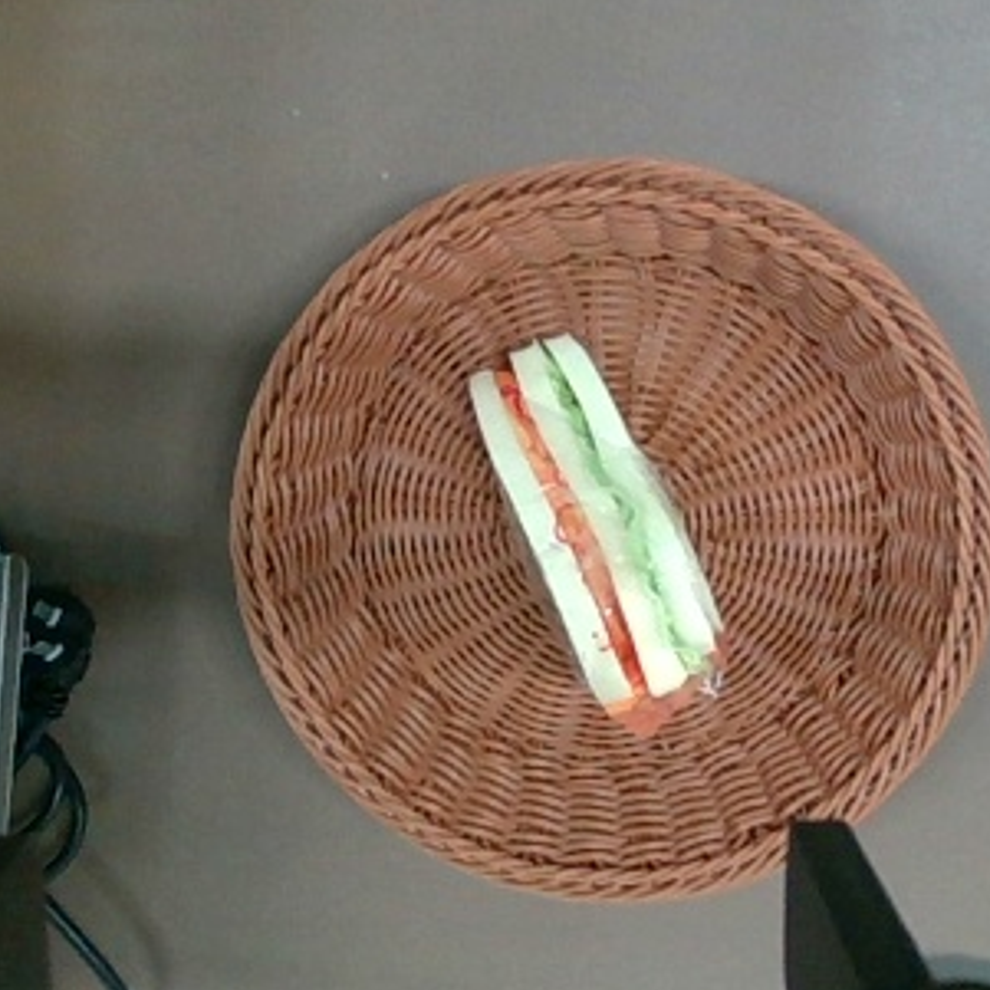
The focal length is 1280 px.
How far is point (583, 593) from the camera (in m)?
0.438
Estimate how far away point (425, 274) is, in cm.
48.4
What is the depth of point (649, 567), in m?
0.439
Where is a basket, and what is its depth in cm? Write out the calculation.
Pixel: (860, 583)
Edges: (244, 623), (984, 438)
Apparent size = sqrt((984 - 244)**2 + (623 - 438)**2) = 763 px
Actual size ~ 29.2 cm
Depth = focal length * actual size / apparent size = 1280 * 29.2 / 763 = 49.0 cm
